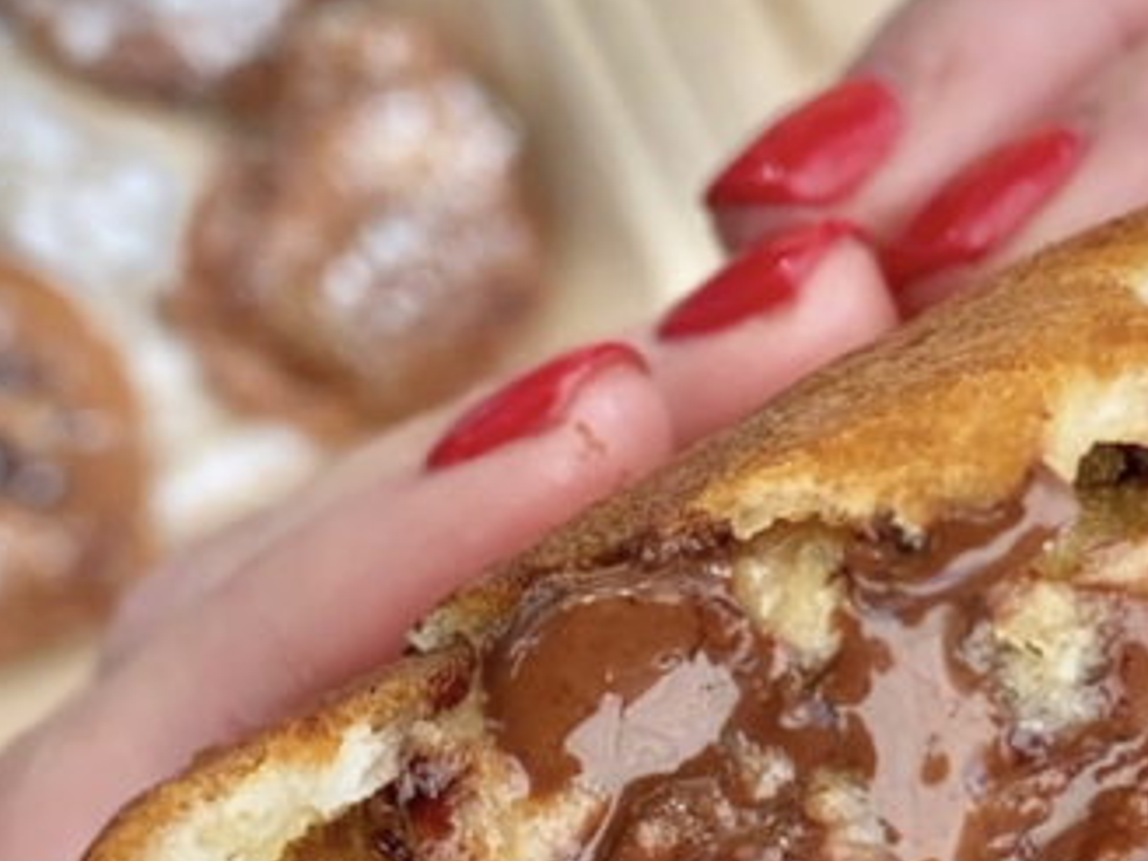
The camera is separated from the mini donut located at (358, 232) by 29.0 centimeters.
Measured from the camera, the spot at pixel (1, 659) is 29.2 centimeters away.
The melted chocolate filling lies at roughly 15.9 centimeters from the camera.
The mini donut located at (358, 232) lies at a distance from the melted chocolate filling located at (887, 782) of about 14.5 centimeters.
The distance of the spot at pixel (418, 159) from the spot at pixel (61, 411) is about 4.3 centimeters.
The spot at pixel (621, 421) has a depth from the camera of 19.3 centimeters.
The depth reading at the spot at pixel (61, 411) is 28.6 centimeters.
